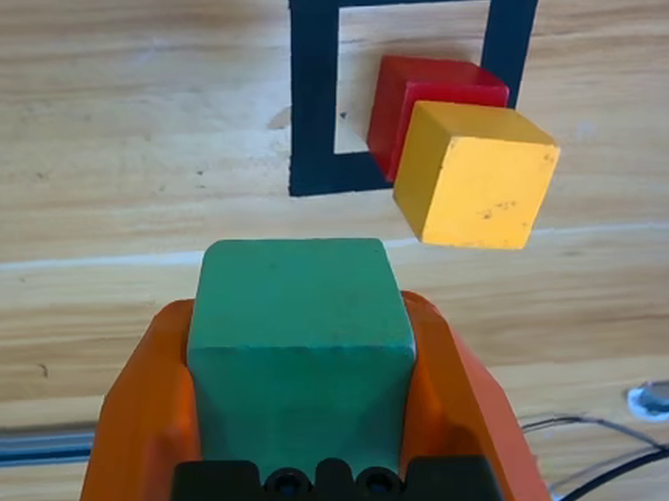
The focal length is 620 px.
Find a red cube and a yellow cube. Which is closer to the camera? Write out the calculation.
Red cube: pixel (408, 78), depth: about 23.0 cm
Yellow cube: pixel (478, 164), depth: about 20.2 cm
Compare the depths: 20.2 < 23.0
Closer to the camera: yellow cube
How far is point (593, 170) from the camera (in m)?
0.294
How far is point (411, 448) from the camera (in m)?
0.115
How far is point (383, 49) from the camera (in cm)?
25.6
